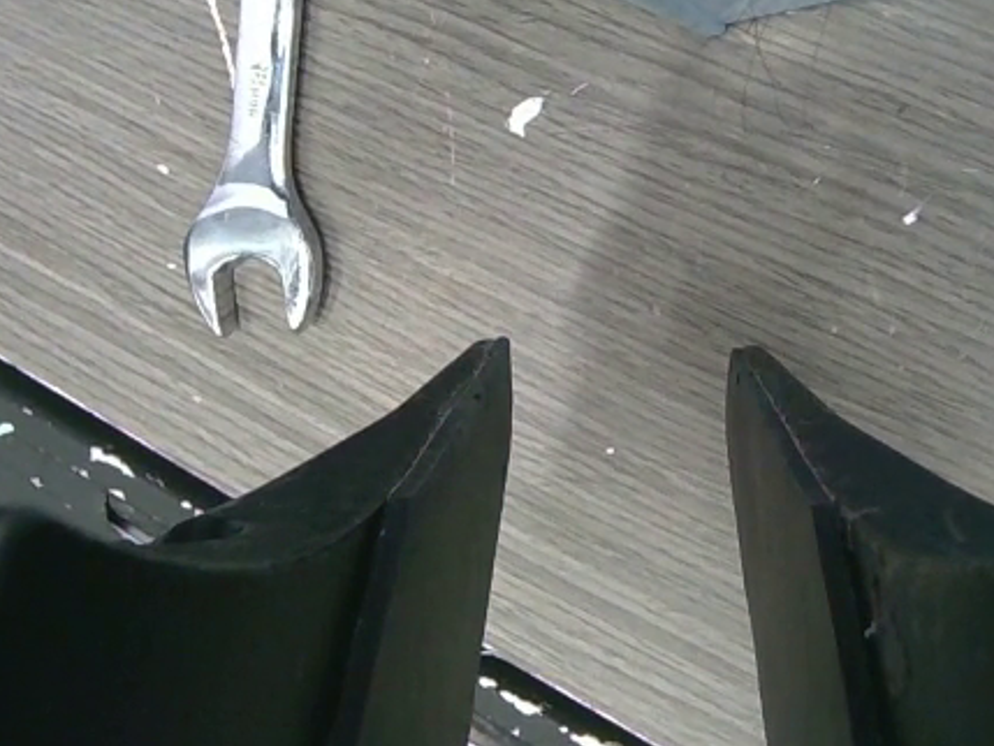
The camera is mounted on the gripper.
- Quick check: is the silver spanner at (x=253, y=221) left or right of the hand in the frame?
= left
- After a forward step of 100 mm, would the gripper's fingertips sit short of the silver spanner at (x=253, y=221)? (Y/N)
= N.
